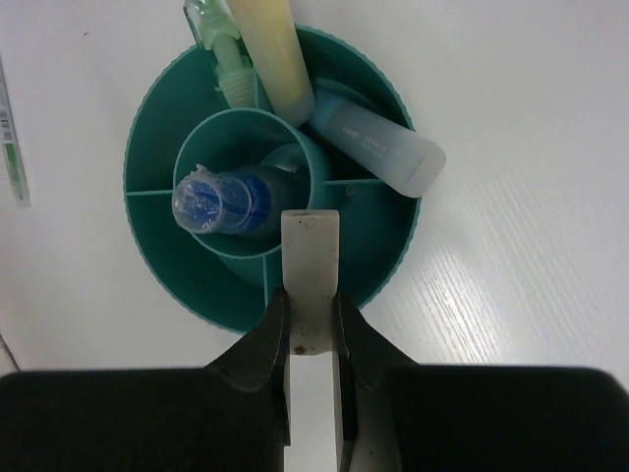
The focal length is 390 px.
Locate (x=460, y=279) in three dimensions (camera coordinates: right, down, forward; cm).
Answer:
(9.4, 2.6, 26.3)

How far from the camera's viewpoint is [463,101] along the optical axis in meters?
0.249

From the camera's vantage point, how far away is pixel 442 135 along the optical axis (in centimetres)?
25.4

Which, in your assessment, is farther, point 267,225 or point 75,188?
point 75,188

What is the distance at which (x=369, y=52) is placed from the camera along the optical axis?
0.257 meters

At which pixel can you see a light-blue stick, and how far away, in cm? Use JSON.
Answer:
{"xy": [378, 143], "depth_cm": 16.4}

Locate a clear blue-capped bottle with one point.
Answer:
(217, 200)

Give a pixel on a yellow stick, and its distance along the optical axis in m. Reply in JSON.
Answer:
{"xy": [276, 59], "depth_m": 0.167}

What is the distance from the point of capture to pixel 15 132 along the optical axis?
312 millimetres

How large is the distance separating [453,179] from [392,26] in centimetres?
10.8

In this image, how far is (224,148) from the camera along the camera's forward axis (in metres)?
0.185

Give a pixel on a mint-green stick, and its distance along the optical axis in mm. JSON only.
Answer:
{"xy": [218, 40], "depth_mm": 167}

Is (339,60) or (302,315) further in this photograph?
(339,60)

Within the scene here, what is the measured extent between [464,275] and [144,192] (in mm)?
203

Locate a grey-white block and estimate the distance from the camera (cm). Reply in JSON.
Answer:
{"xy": [312, 256], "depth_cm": 13.2}

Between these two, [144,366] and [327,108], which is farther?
[144,366]

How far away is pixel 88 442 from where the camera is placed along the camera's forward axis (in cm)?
3.0

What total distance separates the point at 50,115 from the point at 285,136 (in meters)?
0.237

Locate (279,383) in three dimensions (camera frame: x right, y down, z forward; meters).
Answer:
(-0.008, 0.026, 0.069)

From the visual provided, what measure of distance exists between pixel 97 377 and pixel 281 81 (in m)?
0.167

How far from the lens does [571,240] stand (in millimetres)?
247

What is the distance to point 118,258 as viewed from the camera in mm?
309
